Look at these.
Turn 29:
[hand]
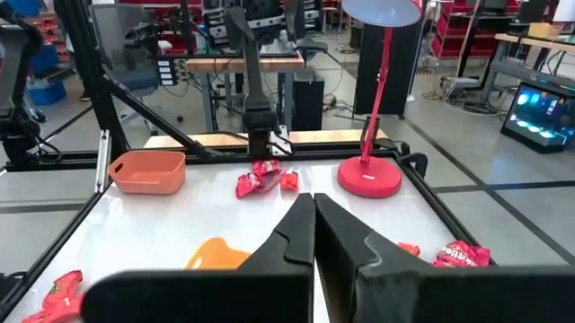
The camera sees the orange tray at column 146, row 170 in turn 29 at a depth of 0.71m.
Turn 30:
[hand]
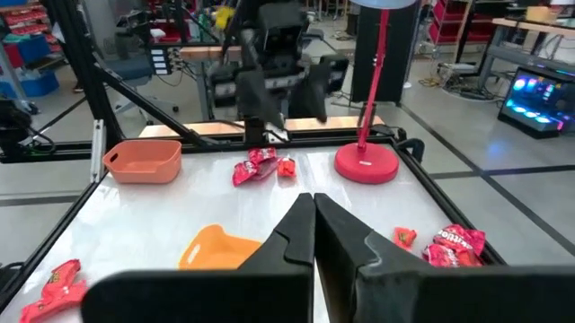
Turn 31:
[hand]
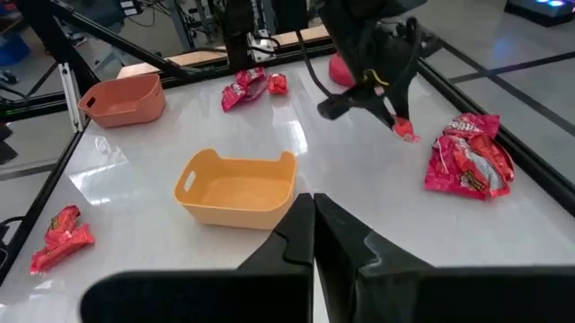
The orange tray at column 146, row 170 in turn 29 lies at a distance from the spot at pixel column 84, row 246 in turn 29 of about 0.23m.
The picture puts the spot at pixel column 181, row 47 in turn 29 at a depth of 2.09m.
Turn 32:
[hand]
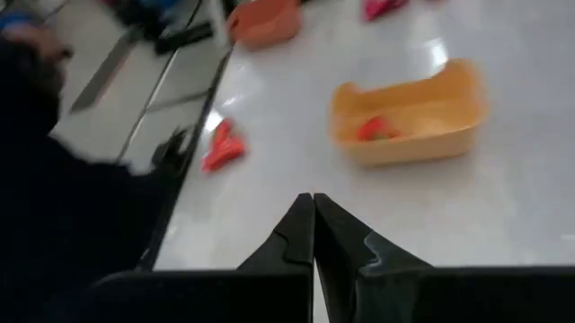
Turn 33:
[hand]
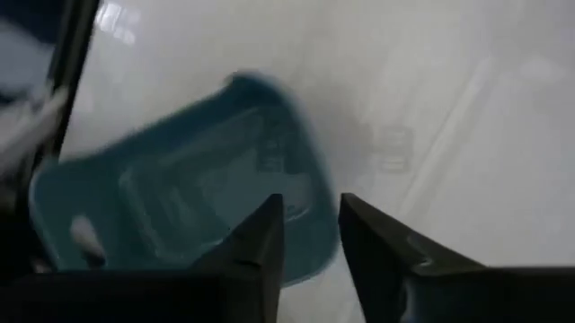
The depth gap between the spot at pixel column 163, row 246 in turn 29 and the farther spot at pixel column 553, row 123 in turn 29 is 2.11m.
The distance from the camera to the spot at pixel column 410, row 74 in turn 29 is 3.02m.
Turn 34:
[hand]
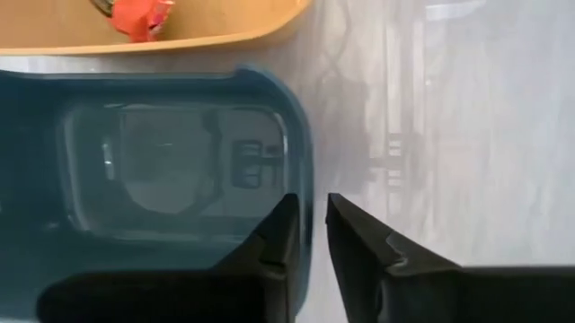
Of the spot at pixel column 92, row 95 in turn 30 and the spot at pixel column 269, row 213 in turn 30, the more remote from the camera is the spot at pixel column 92, row 95 in turn 30.
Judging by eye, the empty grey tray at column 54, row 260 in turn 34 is 0.15m from the camera.
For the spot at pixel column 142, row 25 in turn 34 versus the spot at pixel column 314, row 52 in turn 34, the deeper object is the spot at pixel column 314, row 52 in turn 34.
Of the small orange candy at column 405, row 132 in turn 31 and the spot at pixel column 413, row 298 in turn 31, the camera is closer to the spot at pixel column 413, row 298 in turn 31.
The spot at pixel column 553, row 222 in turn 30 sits 1.73m from the camera.
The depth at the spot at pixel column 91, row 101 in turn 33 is 0.22m.
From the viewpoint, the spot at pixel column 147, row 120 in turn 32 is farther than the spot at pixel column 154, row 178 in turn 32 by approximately 1.52m.
